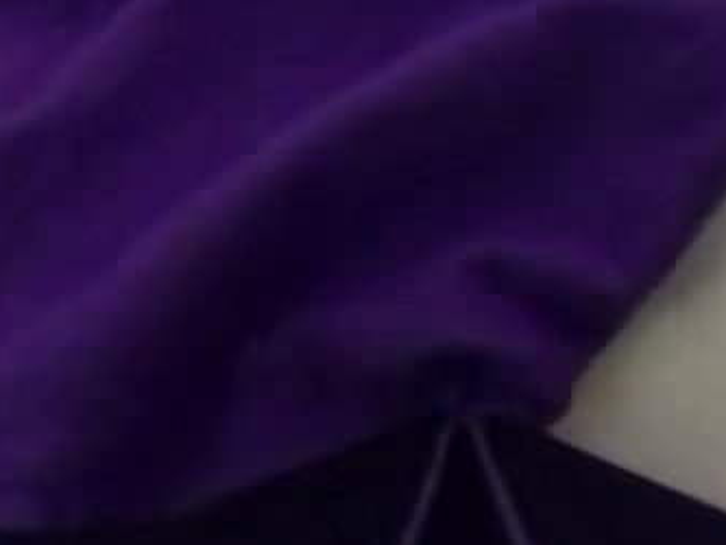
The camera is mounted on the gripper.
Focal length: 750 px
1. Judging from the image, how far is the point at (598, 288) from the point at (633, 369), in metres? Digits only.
0.016
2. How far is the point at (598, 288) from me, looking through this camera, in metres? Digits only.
0.095
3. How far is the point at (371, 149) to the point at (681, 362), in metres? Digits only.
0.054
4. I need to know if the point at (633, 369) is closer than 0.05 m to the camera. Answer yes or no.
No
